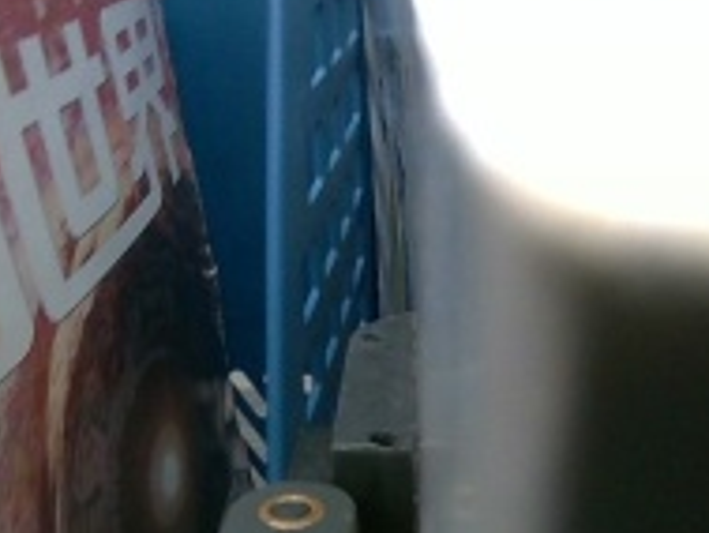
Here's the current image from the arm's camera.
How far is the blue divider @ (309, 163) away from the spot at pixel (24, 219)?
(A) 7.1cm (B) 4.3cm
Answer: B
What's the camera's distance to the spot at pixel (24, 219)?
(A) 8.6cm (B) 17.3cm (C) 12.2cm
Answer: C
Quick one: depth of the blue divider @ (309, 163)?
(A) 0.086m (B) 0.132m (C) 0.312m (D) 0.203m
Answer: B
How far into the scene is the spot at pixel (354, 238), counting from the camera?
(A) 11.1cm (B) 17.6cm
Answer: B
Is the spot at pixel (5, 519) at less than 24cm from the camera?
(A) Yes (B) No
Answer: A
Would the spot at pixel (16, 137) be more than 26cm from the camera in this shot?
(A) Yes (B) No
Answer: B
